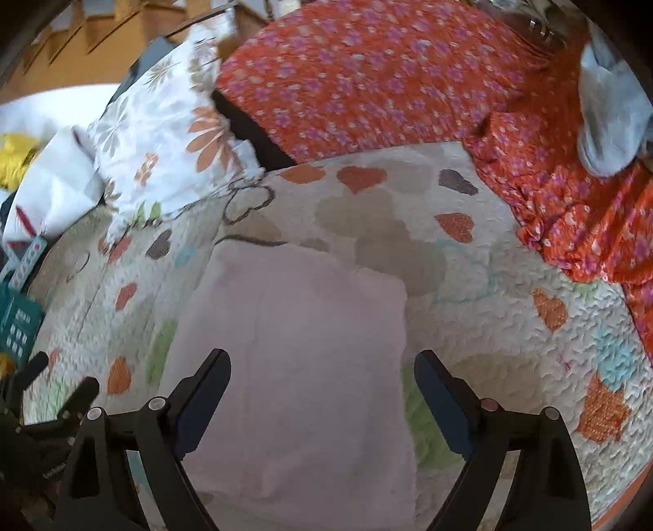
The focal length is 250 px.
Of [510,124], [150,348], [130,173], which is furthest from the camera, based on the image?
[130,173]

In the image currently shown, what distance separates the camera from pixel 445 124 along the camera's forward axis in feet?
1.41

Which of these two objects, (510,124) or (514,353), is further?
(510,124)

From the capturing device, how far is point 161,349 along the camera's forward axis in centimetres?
25.6

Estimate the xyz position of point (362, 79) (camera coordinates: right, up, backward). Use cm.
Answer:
(7.8, 39.4, -37.0)

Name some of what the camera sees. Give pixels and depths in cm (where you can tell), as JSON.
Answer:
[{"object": "pale pink folded garment", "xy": [303, 352], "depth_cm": 19.2}, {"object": "heart-patterned quilt", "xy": [490, 286], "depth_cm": 24.3}, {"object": "grey garment", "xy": [609, 110]}]

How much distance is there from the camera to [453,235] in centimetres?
29.7

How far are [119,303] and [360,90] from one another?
60.8 centimetres

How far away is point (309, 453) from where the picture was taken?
0.477 ft

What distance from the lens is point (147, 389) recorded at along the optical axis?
8.74 inches

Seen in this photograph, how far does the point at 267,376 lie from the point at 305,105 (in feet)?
1.63

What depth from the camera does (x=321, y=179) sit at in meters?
0.42

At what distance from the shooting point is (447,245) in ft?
0.95

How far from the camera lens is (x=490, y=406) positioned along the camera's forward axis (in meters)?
0.06

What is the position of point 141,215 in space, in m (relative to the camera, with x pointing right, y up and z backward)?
(-0.409, 0.150, -0.447)

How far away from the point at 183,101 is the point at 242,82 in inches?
4.90

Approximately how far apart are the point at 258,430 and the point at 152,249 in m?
0.42

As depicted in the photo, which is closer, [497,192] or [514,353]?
[514,353]
